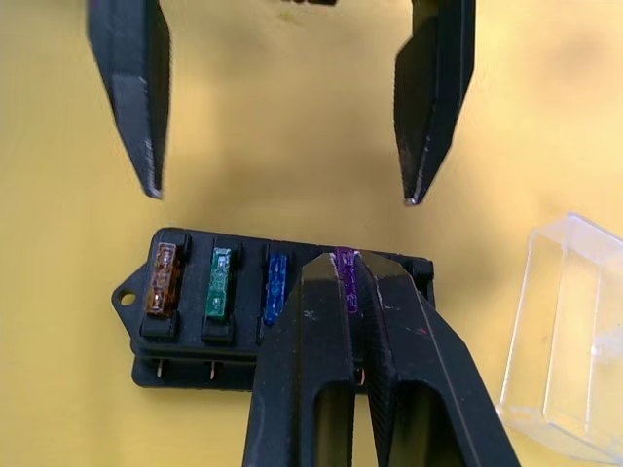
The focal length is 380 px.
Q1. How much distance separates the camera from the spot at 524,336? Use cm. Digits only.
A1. 16.0

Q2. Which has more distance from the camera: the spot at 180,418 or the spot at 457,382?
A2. spot at 180,418

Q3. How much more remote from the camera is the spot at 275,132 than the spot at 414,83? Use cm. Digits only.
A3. 5.3

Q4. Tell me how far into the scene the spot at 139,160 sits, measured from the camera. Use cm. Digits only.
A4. 10.2

